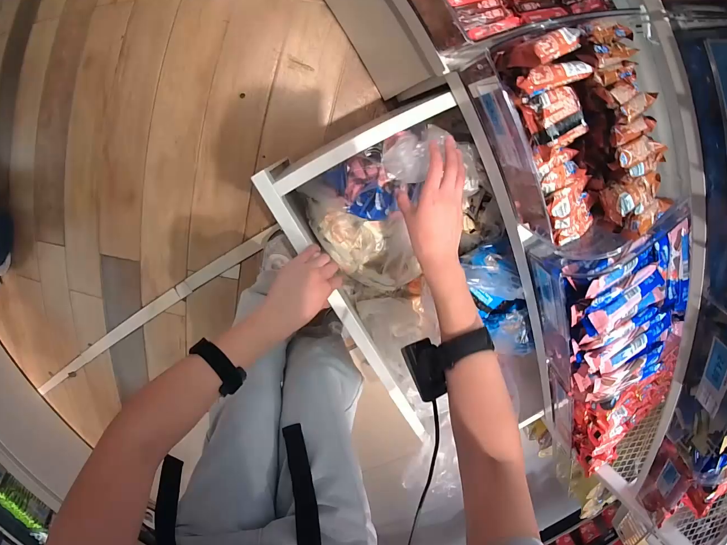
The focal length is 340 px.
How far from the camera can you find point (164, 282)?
0.863 meters

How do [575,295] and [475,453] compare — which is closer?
[475,453]

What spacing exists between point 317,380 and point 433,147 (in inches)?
14.64

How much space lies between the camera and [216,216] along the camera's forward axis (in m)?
0.818

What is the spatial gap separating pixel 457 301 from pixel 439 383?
0.298ft

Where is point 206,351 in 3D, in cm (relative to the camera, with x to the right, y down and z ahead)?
(-15.9, 8.0, 31.8)

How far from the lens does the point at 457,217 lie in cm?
39.0

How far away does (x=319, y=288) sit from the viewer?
43.7cm

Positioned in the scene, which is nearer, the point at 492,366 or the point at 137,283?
the point at 492,366

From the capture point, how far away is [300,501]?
0.382 metres

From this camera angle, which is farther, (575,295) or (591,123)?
(575,295)

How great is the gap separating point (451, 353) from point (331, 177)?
30.4cm

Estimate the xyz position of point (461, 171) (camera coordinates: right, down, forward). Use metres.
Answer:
(0.122, -0.124, 0.400)

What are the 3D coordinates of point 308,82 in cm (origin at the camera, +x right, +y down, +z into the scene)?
(-12.6, -45.6, 72.6)

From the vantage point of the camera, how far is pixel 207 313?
908mm

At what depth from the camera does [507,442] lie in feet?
0.874

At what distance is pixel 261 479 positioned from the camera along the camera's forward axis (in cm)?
39.8

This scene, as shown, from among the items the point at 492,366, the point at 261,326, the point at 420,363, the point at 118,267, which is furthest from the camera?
the point at 118,267

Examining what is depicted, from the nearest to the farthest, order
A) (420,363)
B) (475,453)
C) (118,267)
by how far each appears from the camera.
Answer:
1. (475,453)
2. (420,363)
3. (118,267)

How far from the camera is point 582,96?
27.3cm

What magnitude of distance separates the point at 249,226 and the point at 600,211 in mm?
771

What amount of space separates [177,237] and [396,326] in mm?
617

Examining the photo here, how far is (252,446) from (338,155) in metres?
0.412
